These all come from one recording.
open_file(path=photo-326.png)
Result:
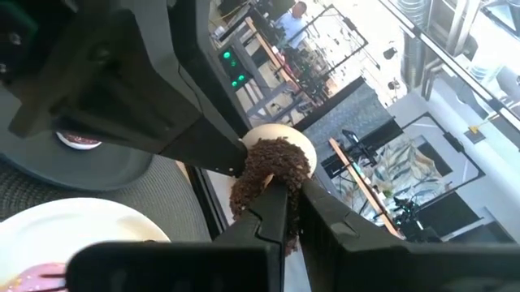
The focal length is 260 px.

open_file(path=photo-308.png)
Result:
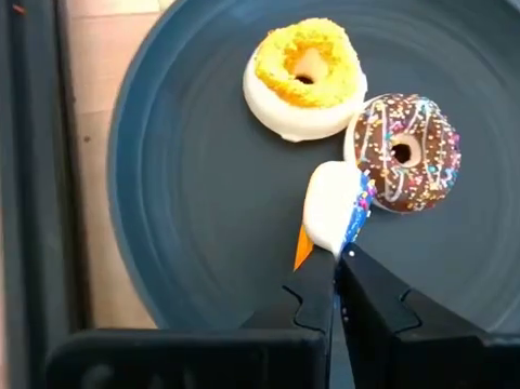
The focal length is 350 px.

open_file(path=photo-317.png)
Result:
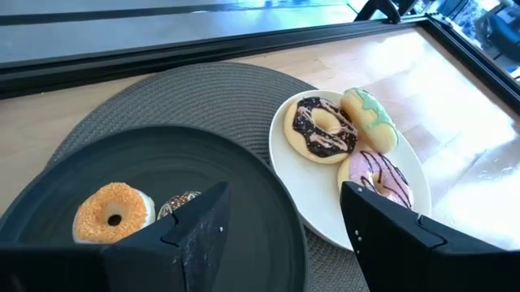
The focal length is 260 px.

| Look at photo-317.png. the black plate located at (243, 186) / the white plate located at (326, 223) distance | 0.08m |
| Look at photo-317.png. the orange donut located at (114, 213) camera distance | 0.18m |
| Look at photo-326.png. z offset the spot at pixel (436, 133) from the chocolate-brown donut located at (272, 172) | 3.48m |
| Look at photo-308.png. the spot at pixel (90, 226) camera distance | 0.14m |
